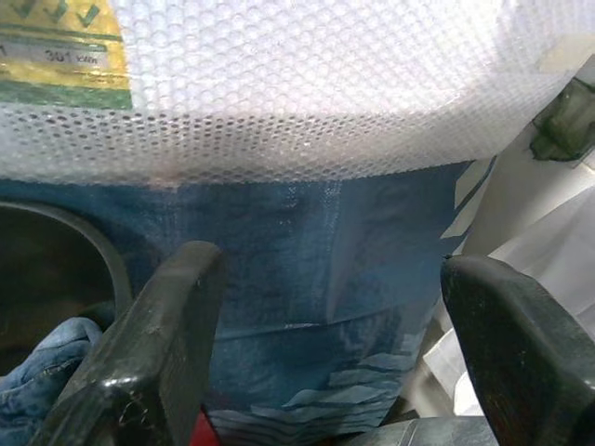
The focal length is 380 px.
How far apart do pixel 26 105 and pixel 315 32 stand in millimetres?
179

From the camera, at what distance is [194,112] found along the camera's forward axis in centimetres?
25.3

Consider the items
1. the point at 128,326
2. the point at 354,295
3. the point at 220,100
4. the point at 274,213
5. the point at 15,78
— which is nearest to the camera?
the point at 128,326

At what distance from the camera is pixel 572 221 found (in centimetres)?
53.5

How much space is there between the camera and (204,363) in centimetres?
7.9

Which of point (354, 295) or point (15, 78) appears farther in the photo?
point (354, 295)

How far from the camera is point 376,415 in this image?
0.729 meters

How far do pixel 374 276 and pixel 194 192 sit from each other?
258 millimetres

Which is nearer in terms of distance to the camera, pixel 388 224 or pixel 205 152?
pixel 205 152

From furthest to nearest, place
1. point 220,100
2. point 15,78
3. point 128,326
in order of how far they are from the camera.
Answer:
1. point 220,100
2. point 15,78
3. point 128,326

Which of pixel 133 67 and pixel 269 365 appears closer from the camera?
pixel 133 67

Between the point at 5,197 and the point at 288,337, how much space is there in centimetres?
34.3

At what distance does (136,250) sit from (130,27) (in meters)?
0.190

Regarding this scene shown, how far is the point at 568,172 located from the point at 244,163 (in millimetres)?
474

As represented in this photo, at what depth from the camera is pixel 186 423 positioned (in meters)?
0.067

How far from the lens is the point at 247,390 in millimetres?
532

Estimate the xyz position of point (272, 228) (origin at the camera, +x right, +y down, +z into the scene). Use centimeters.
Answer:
(-2.7, 0.8, 37.9)

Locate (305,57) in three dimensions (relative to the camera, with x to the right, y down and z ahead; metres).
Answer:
(0.004, -0.109, 0.250)

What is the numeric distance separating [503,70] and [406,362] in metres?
0.489

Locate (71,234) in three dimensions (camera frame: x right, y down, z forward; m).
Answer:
(-0.173, 0.011, 0.283)

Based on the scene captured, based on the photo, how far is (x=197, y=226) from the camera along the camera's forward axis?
0.343 metres

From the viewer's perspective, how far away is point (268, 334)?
1.538 feet

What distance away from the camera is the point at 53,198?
274 mm
